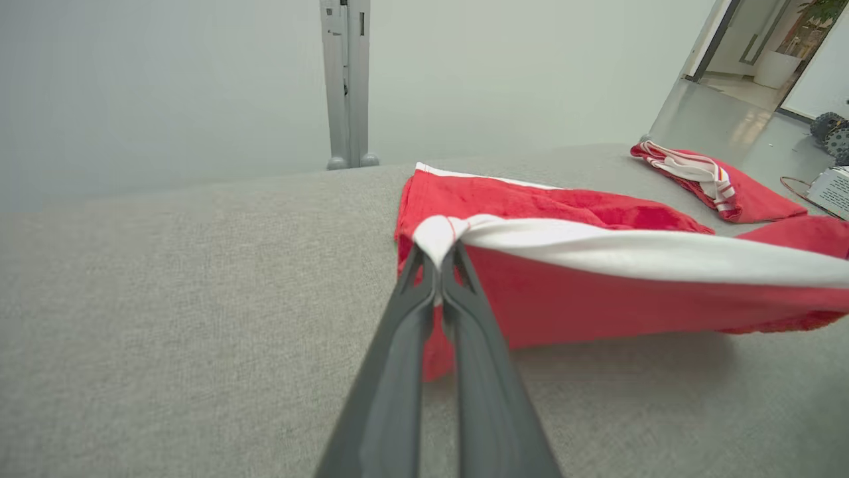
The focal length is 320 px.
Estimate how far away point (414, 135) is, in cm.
72.0
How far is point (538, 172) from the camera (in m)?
0.427
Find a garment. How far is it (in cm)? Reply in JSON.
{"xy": [744, 201], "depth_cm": 37.5}
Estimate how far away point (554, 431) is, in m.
0.176
